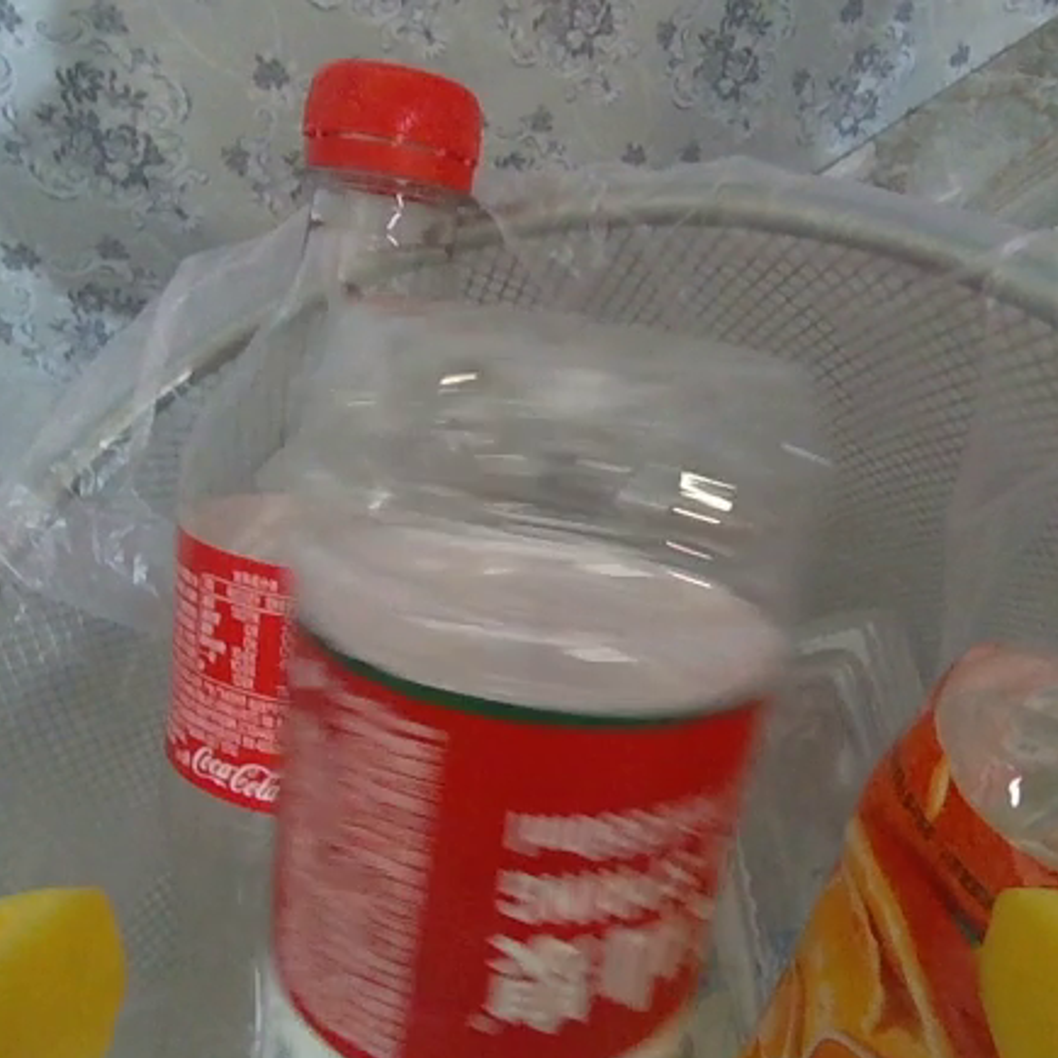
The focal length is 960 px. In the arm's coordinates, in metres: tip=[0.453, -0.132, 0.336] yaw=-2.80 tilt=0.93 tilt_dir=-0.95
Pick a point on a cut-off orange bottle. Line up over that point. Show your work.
Cut-off orange bottle: at (913, 901)
Spot straight below the gripper: (642, 965)
Error right in the image ≈ 0.034 m
Error up in the image ≈ 0.006 m
Image right, in the arm's axes = (cos(yaw), sin(yaw)) = (cos(-2.80), sin(-2.80)) = (-0.942, -0.335)
Image up, in the arm's axes = (-sin(yaw), cos(yaw)) = (0.335, -0.942)
Move = error right × image right + error up × image up = 0.034 × (-0.942, -0.335) + 0.006 × (0.335, -0.942) = (-0.030, -0.017) m
Goal = tip + move = (0.453, -0.132) + (-0.030, -0.017) = (0.423, -0.149) m
Distance to move = √((-0.030)² + (-0.017)²) = 0.034 m
Lined up before moving (within 0.02 m)? 0.034 ≥ 0.02, so no
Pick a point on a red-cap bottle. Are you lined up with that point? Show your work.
Red-cap bottle: at (385, 149)
Spot straight below the gripper: (642, 965)
Error right in the image ≈ -0.030 m
Error up in the image ≈ 0.126 m
Image right, in the arm's axes = (cos(yaw), sin(yaw)) = (cos(-2.80), sin(-2.80)) = (-0.942, -0.335)
Image up, in the arm's axes = (-sin(yaw), cos(yaw)) = (0.335, -0.942)
Move = error right × image right + error up × image up = -0.030 × (-0.942, -0.335) + 0.126 × (0.335, -0.942) = (0.070, -0.109) m
Goal = tip + move = (0.453, -0.132) + (0.070, -0.109) = (0.523, -0.241) m
Distance to move = √(0.070² + (-0.109)²) = 0.130 m
Lined up (within 0.02 m)? 0.130 ≥ 0.02, so no
